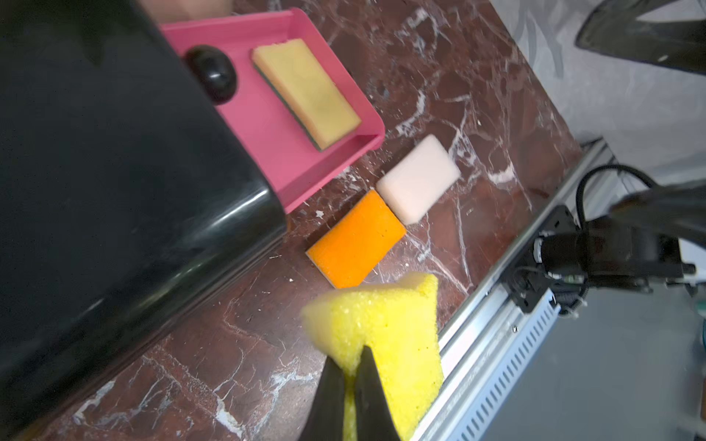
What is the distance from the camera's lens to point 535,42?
52.4cm

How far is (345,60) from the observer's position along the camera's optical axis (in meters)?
0.359

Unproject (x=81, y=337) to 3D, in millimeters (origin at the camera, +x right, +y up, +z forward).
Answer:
(-101, -41, 92)

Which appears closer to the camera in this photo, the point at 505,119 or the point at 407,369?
the point at 407,369

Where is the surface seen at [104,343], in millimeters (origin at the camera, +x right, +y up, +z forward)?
(-97, -46, 97)

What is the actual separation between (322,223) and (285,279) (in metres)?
0.077

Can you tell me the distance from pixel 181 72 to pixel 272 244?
0.283 ft

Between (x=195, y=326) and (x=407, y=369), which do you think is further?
(x=195, y=326)

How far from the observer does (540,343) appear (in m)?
0.387

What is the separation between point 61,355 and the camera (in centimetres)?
9.0

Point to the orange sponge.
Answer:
(357, 238)

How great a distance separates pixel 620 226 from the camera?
299 millimetres

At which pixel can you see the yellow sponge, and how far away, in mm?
[386,316], 101 mm

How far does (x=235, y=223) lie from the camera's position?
11.3 centimetres

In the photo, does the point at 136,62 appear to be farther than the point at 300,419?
No

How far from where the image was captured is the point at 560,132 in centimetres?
49.0

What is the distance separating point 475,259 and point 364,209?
0.649 feet

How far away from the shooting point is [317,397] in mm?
69

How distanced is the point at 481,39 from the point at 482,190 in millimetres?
276
